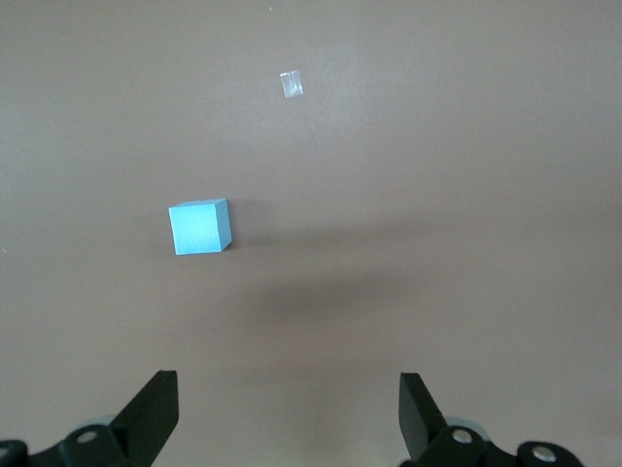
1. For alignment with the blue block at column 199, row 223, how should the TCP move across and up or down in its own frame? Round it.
Left 0.13 m; up 0.05 m.
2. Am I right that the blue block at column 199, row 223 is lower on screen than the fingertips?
No.
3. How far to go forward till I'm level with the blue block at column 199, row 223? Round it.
0.32 m.
